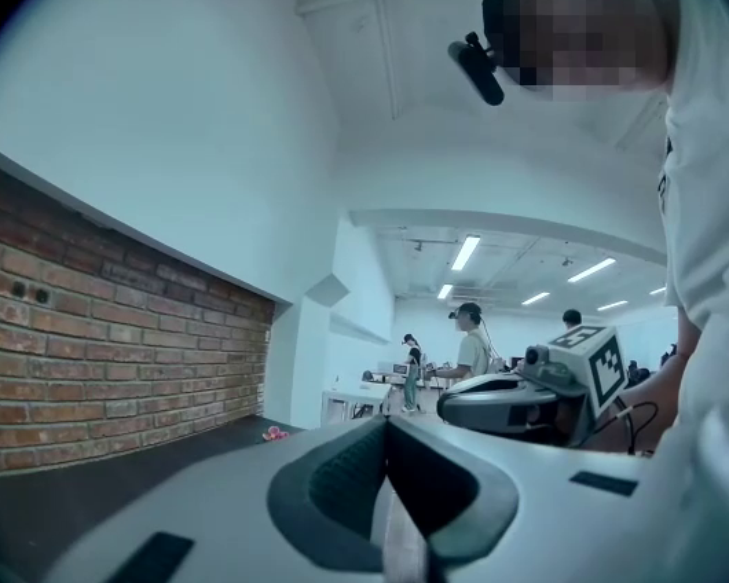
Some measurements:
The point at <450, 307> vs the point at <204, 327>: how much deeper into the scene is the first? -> 411.0 cm
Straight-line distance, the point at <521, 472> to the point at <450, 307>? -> 526.4 cm
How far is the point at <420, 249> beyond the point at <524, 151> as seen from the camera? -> 214.0 cm
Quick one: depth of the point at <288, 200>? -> 109.2 cm
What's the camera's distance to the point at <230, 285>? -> 89.9 cm
